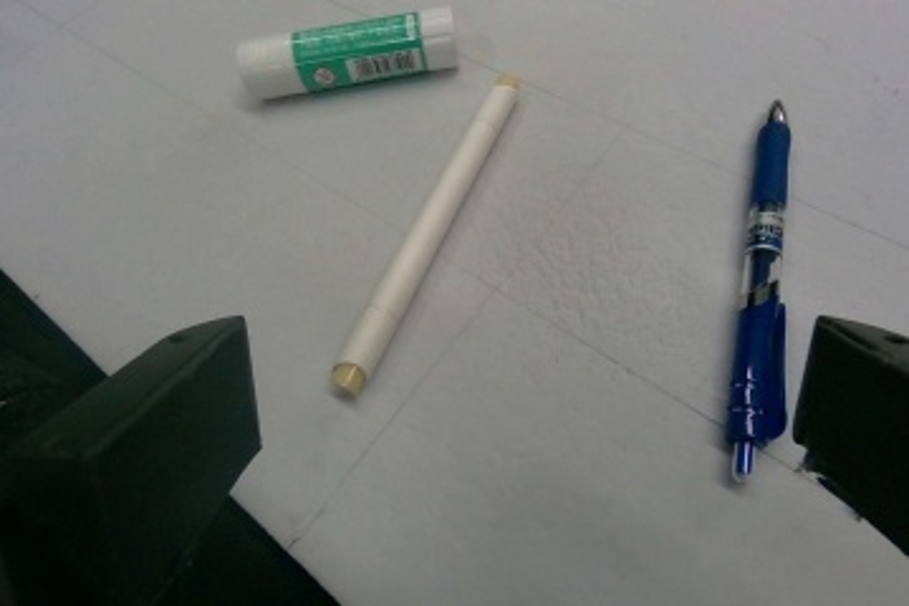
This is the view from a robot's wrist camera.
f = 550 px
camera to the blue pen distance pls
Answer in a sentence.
Its depth is about 16.1 centimeters.
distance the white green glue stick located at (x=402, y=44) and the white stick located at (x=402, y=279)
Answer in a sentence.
It comes to 11.1 centimeters.
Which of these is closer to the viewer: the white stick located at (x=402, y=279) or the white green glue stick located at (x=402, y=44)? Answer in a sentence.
Pretty sure it's the white stick.
